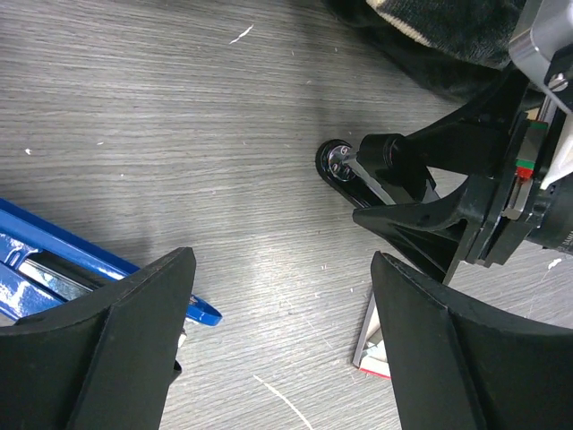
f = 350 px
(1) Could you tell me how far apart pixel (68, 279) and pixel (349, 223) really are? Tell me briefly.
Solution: roughly 20.1 cm
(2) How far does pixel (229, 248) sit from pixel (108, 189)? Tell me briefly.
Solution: Roughly 8.5 cm in a straight line.
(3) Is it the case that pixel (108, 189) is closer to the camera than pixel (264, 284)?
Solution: Yes
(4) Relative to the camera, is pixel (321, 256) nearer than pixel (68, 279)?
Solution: No
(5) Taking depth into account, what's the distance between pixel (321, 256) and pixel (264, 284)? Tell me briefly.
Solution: Estimated: 5.3 cm.
